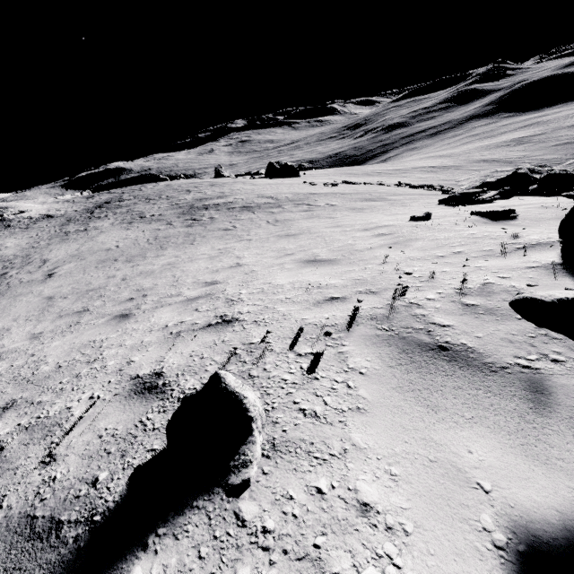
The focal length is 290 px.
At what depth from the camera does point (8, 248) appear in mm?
25203

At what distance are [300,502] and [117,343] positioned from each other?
3.58m

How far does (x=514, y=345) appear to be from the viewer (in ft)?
6.52

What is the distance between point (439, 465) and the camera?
1.30m

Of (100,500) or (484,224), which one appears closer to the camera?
(100,500)

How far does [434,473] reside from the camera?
1261 millimetres

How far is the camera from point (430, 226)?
6.34 meters

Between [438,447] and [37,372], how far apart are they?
479cm

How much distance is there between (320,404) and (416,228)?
593 cm

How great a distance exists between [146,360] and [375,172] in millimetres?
52506

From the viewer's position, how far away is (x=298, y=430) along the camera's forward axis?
152cm

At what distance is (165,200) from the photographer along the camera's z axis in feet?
102

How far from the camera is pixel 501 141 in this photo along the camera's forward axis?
67.8 metres

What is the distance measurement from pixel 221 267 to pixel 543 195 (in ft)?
37.6

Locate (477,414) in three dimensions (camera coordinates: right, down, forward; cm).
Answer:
(104, 70, 156)

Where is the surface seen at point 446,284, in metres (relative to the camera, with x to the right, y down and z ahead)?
(1.66, -0.02, 2.98)

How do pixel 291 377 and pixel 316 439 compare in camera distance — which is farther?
pixel 291 377

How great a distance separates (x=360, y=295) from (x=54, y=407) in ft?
10.6

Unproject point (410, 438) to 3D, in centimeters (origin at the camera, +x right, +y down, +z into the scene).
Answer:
(62, 76, 145)

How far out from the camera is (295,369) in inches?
80.8

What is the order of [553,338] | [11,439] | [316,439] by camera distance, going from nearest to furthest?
[316,439] → [553,338] → [11,439]

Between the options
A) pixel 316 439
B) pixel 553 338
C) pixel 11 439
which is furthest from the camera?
pixel 11 439

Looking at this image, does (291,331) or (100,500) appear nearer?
(100,500)
